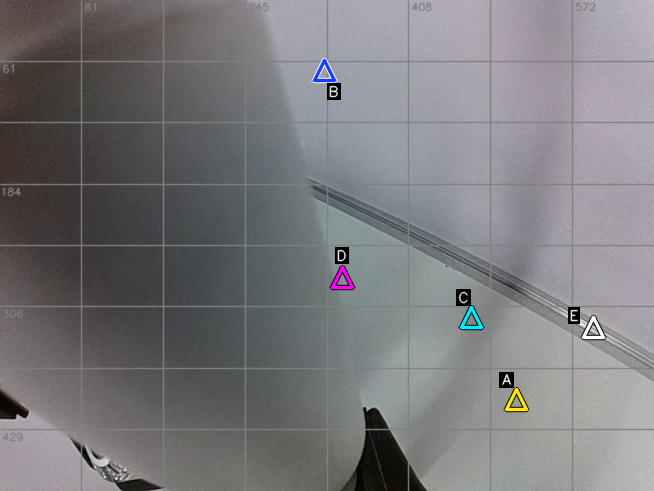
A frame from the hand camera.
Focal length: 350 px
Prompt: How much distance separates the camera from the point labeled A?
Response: around 10.8 in

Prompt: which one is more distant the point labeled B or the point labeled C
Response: the point labeled B

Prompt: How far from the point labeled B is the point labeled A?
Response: around 18.1 in

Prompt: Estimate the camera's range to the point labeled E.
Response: around 12.3 in

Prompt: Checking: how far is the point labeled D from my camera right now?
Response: around 17.2 in

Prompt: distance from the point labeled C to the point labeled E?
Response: around 6.1 in

